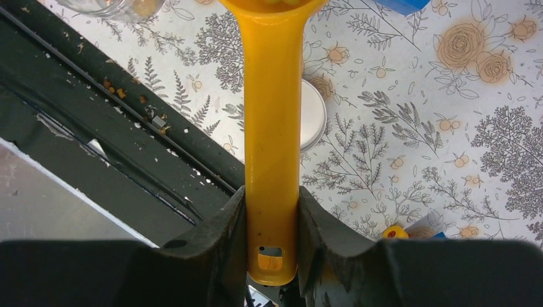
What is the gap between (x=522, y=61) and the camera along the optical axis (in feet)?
0.874

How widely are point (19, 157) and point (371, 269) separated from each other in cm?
42.8

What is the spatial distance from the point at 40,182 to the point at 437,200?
1.556 feet

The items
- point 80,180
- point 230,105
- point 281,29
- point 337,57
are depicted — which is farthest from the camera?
point 80,180

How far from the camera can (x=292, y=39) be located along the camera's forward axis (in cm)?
9.9

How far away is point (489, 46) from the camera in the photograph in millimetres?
264

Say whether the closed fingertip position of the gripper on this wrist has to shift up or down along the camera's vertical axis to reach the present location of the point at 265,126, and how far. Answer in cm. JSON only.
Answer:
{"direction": "up", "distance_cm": 3.0}

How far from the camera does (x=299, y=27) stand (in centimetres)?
9.9

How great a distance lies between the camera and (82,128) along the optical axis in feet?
1.027

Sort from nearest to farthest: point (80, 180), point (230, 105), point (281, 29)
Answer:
point (281, 29)
point (230, 105)
point (80, 180)

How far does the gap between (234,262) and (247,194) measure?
1.36 inches

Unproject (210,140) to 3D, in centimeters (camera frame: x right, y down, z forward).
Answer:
(-7.4, -1.9, 32.2)

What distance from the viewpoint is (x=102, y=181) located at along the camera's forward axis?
32.9 centimetres

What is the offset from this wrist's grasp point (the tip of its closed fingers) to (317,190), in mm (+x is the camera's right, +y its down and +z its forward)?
(51, 21, 172)

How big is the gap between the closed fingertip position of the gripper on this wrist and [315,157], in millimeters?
167

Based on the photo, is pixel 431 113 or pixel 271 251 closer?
pixel 271 251

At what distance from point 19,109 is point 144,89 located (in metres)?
0.140

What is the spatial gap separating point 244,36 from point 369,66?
209mm

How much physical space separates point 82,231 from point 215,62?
0.280 metres

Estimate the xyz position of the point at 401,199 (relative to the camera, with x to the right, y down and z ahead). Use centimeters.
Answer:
(14.7, 4.9, 31.9)

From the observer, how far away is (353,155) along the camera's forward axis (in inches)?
12.03

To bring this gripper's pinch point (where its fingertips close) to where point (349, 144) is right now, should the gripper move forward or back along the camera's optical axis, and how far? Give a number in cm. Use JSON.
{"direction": "forward", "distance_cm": 15.3}

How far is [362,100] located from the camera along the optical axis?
0.941 feet

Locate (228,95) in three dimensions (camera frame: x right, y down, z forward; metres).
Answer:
(-0.048, -0.065, 0.293)

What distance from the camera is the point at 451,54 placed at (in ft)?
0.878

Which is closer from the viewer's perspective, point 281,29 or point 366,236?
point 281,29
